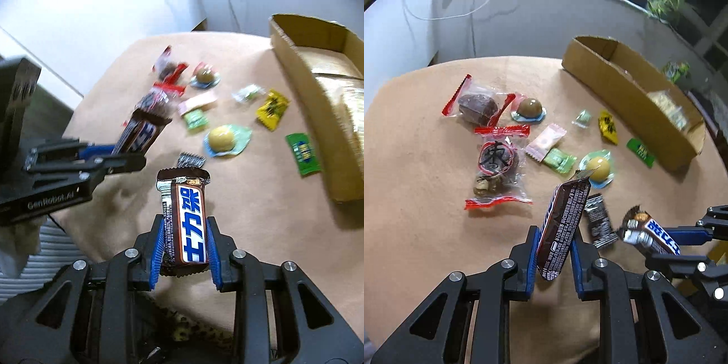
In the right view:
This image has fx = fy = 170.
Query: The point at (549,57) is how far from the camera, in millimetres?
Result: around 599 millimetres
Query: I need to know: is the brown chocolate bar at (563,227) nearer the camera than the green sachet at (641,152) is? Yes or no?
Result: yes
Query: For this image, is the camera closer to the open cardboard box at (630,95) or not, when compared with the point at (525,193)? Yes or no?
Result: no
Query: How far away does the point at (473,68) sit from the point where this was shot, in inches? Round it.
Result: around 9 inches
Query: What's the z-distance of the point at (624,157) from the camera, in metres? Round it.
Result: around 0.21 metres
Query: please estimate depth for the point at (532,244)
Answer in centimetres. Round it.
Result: around 9 centimetres
